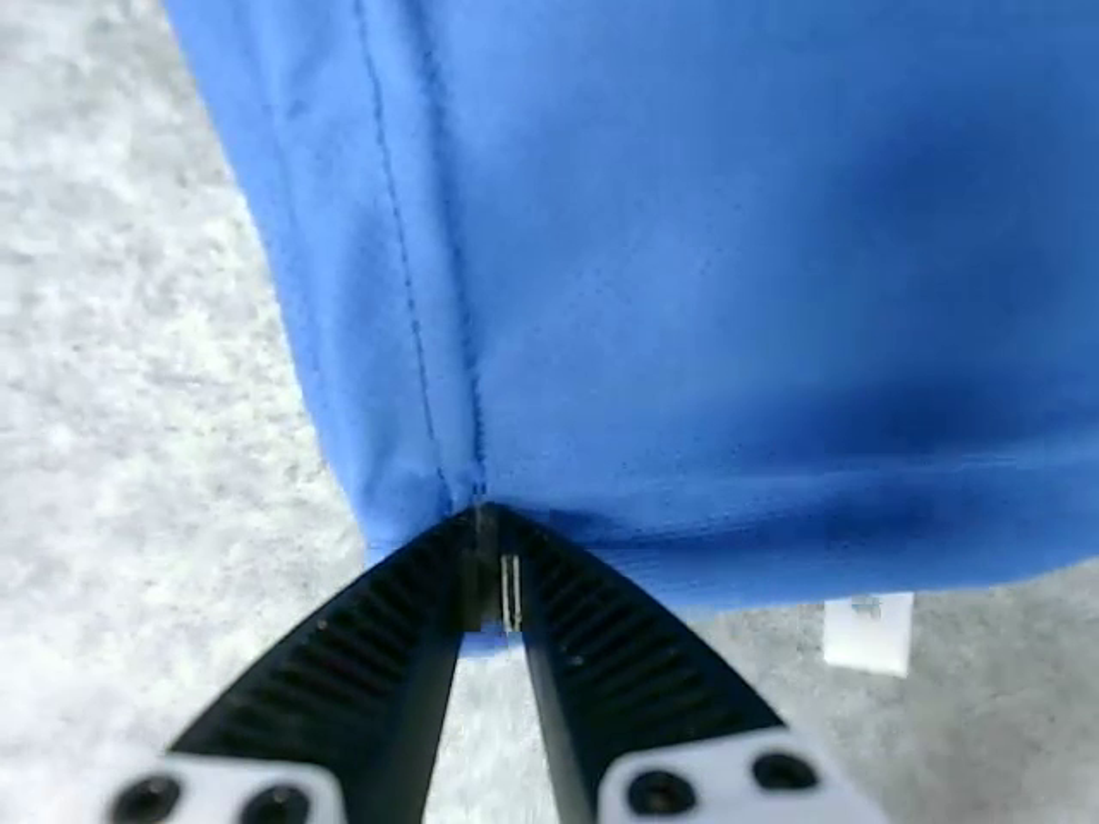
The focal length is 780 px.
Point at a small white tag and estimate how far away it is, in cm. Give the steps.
Pixel: (864, 629)
Endpoints: (823, 630), (910, 635)
Span in pixels = √((910 - 823)² + (635 - 630)²) = 87 px
Real span ≈ 1.6 cm
Depth = focal length × real span / span in pixels = 780 × 1.6 / 87 = 14.3 cm
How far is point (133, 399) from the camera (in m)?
0.115
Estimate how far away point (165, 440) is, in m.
0.119
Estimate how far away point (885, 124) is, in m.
0.094
